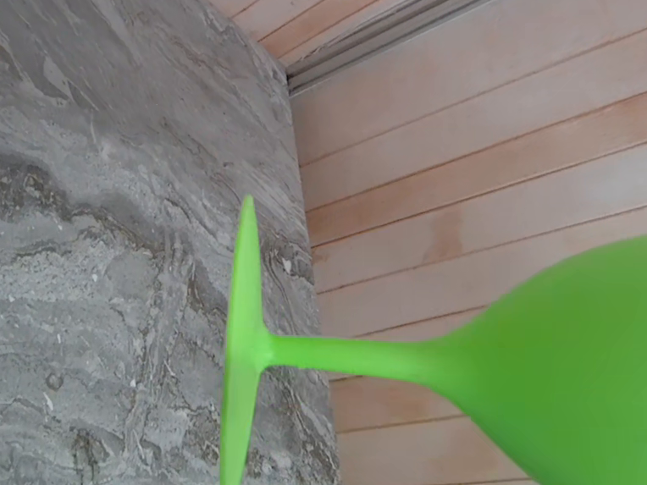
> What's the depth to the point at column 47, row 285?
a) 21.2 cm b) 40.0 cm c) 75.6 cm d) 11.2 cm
b
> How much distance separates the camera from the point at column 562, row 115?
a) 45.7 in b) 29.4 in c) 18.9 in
b
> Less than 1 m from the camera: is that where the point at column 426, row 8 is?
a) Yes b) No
a
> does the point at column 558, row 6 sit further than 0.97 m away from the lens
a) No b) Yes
a
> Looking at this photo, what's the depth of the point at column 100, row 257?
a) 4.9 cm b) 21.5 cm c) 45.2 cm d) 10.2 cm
c
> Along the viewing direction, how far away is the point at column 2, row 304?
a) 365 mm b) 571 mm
a
